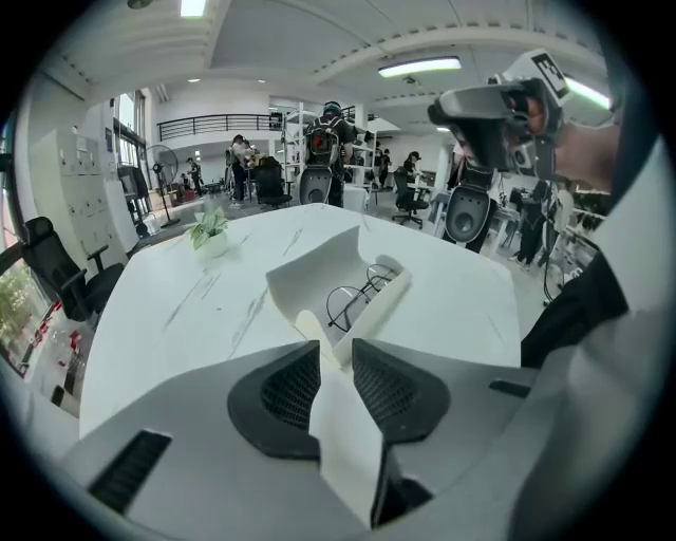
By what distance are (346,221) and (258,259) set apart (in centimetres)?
28.5

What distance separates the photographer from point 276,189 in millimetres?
2600

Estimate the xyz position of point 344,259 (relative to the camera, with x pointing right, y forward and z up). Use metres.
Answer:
(0.014, 0.231, 0.008)

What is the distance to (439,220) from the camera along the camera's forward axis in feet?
5.17

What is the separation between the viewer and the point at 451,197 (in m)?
1.09

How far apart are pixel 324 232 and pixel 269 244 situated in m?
0.13

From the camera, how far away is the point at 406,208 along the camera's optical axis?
2862 millimetres

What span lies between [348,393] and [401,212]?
3.88 m

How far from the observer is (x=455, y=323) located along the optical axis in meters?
0.16

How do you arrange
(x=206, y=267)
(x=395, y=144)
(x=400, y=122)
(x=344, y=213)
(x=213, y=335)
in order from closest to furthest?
(x=213, y=335)
(x=206, y=267)
(x=344, y=213)
(x=400, y=122)
(x=395, y=144)

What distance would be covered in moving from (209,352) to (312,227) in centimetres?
34.3

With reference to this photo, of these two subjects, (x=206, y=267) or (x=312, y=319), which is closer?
(x=312, y=319)

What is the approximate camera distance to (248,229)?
1.282ft

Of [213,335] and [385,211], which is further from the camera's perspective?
[385,211]

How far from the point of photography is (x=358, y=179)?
394.5 cm

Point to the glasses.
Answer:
(354, 300)

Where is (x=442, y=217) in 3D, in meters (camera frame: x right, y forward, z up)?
(1.195, 1.542, 0.531)

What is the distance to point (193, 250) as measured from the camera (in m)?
0.29
